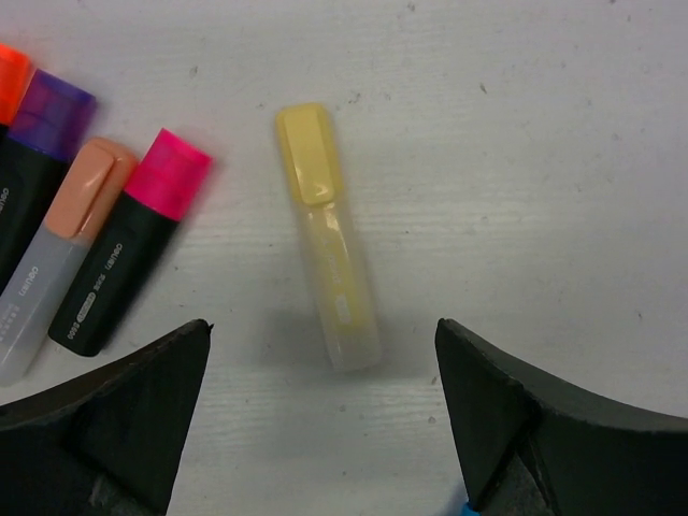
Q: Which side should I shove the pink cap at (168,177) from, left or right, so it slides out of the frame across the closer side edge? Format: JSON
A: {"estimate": "right"}
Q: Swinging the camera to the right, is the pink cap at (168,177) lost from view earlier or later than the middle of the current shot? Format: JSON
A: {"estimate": "earlier"}
